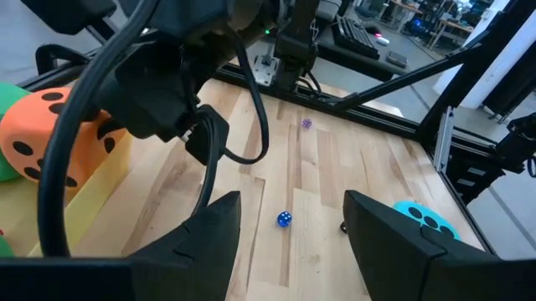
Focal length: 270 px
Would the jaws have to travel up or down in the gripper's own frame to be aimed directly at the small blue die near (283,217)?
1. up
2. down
2. down
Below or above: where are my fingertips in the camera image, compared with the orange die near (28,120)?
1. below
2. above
1. below
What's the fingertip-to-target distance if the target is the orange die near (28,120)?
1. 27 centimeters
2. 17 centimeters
1. 27 centimeters
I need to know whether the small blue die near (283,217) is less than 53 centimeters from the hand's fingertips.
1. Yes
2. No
1. Yes
